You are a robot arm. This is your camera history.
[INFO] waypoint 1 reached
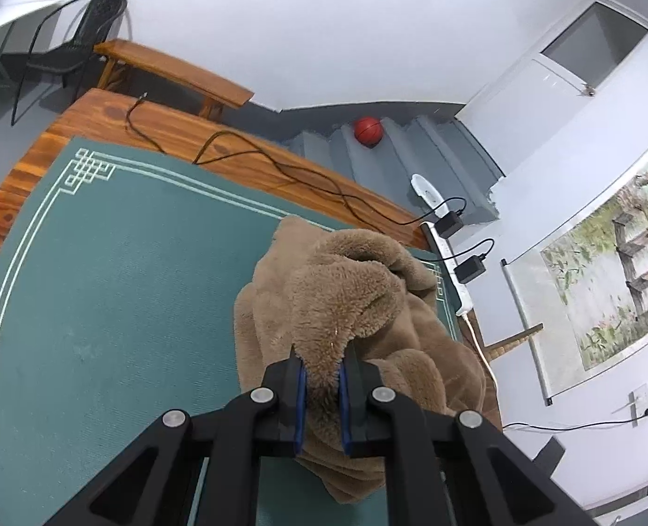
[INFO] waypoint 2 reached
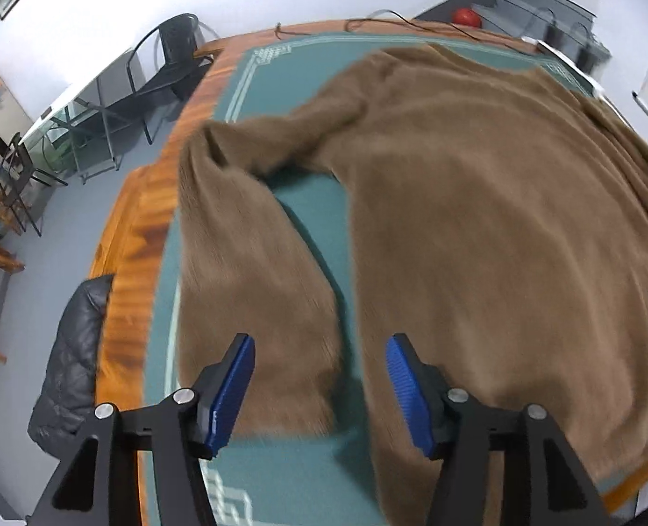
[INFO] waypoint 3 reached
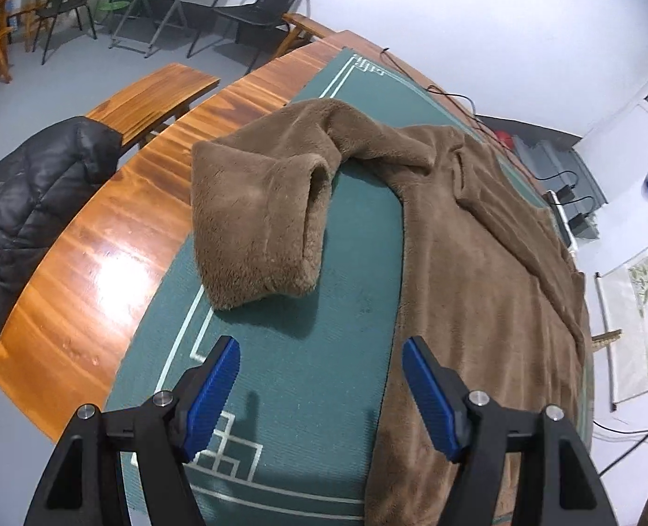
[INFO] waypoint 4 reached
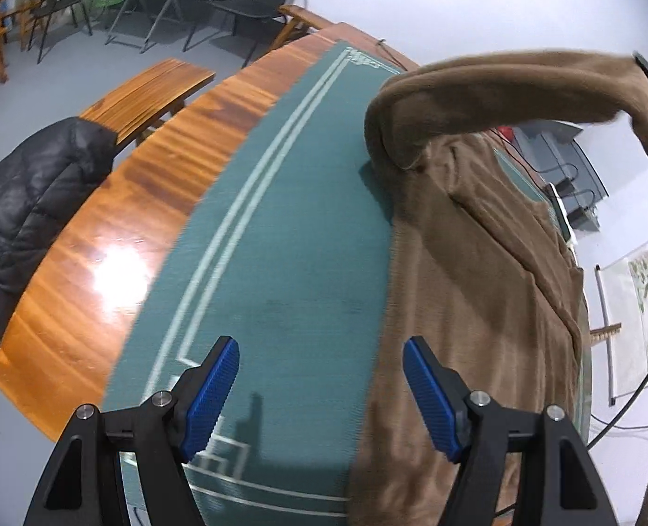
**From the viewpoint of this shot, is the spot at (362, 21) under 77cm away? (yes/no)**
no

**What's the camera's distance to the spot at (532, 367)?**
Roughly 28.5cm.

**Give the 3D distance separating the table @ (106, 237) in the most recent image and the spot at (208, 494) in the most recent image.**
Looks like 19.4cm.

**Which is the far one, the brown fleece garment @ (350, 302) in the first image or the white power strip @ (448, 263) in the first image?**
The white power strip lies farther out.

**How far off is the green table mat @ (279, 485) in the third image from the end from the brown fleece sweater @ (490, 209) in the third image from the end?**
approx 26.6cm

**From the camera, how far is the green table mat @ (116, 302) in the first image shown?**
Close to 23.2cm.

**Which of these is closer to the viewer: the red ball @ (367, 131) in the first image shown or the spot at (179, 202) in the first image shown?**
I'd say the spot at (179, 202) in the first image shown.

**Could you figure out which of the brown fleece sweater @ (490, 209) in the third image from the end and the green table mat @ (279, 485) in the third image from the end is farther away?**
The brown fleece sweater is farther.

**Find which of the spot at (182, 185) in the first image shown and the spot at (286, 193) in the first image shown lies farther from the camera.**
That would be the spot at (286, 193) in the first image shown.

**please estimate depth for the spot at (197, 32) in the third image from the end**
I'd say 130.9cm.

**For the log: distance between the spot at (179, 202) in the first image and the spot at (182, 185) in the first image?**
The distance is about 3.1cm.

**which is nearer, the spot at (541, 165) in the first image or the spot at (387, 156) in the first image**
The spot at (541, 165) in the first image is nearer the lens.

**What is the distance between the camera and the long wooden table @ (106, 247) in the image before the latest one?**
Its depth is about 15.9cm.

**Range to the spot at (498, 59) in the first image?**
Approximately 138.8cm.

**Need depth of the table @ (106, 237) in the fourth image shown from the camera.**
16.8cm from the camera.

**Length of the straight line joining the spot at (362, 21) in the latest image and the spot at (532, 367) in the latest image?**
They're about 209.5cm apart.

